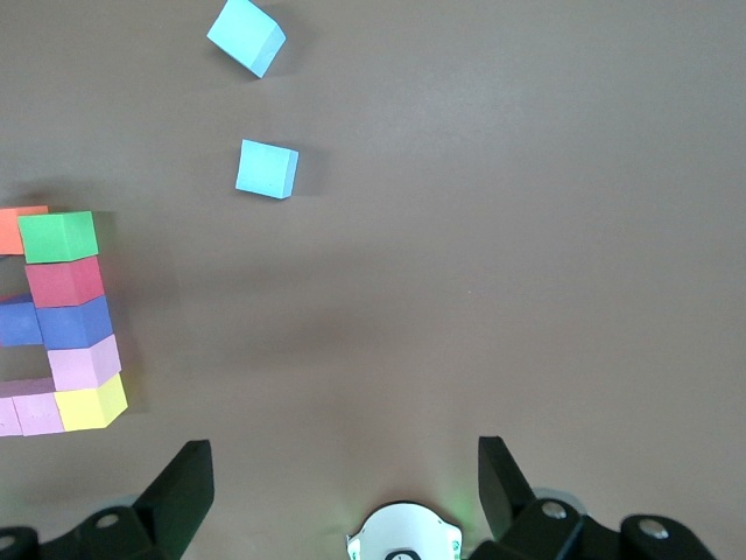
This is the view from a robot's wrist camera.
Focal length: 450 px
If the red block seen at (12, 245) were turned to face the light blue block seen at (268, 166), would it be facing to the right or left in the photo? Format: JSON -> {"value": "right"}
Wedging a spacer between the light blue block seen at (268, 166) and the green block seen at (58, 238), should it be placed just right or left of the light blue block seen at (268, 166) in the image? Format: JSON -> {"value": "left"}
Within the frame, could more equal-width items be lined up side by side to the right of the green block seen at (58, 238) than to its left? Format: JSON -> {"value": "yes"}
